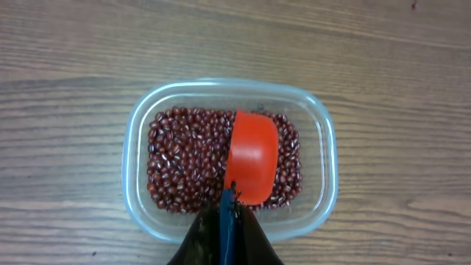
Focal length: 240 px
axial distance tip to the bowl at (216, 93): 4 in
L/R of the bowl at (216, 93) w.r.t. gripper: left
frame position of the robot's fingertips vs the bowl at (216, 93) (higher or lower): lower
